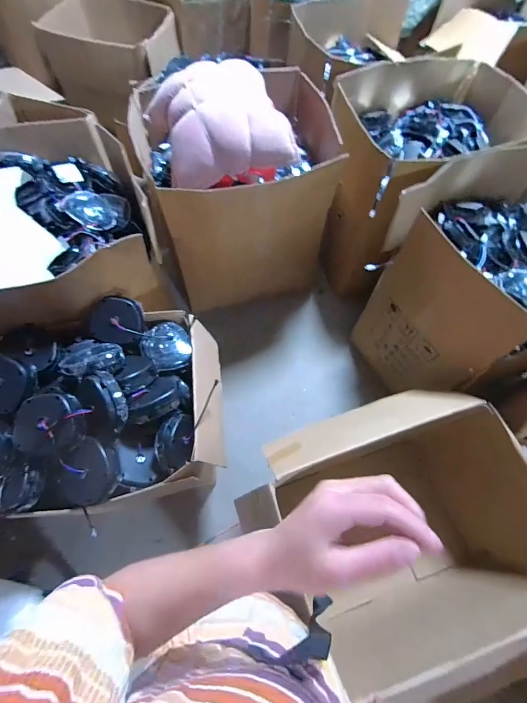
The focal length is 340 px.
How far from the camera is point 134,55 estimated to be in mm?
1865

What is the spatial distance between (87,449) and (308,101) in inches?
60.23

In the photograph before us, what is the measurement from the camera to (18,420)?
0.767 meters

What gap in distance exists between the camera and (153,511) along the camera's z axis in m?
1.178

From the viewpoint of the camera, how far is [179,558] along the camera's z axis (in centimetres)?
27.7

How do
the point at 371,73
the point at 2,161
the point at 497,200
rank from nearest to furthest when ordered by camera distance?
the point at 2,161, the point at 497,200, the point at 371,73

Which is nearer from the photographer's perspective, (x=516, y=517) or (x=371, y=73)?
(x=516, y=517)

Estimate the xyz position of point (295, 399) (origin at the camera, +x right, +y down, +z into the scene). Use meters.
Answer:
(0.164, 0.243, 1.701)

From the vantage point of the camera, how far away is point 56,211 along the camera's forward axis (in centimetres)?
104.0

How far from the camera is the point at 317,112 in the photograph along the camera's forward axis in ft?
4.538

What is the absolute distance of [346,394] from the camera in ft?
5.328

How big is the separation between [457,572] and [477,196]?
1230 millimetres

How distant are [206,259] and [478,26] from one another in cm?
194.6

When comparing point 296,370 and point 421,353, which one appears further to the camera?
point 296,370

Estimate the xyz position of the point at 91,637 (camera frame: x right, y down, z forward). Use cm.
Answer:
(-11.2, 18.7, 21.9)

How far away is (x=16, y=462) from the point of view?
0.778m

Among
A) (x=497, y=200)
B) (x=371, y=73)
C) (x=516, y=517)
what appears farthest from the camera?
(x=371, y=73)

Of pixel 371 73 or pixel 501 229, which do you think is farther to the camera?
pixel 371 73

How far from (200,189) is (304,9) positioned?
1295mm

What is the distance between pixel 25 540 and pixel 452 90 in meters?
2.364

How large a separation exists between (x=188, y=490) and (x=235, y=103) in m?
1.245

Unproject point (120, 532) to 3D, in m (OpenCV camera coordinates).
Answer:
(-0.479, 0.608, 1.124)

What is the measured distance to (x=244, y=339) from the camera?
5.461ft
